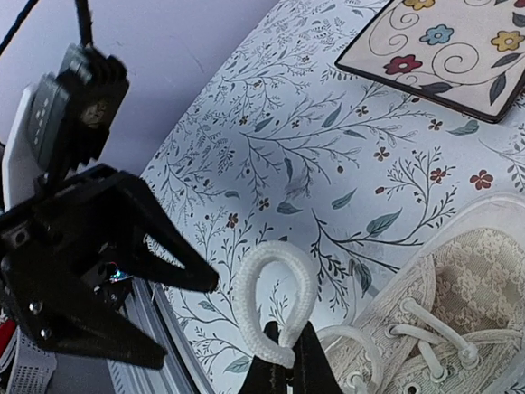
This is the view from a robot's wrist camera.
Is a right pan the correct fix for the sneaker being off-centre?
yes
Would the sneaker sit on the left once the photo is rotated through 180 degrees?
yes
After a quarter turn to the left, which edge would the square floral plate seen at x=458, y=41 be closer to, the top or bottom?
top
